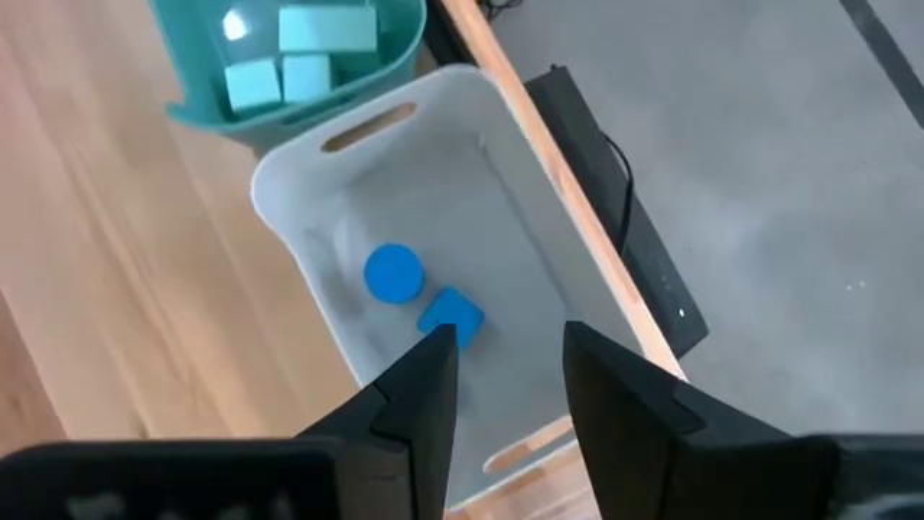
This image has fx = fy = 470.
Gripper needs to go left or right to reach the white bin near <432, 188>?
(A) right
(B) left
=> (B)
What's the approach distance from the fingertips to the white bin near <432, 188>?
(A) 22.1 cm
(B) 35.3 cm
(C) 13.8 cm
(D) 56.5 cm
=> (A)
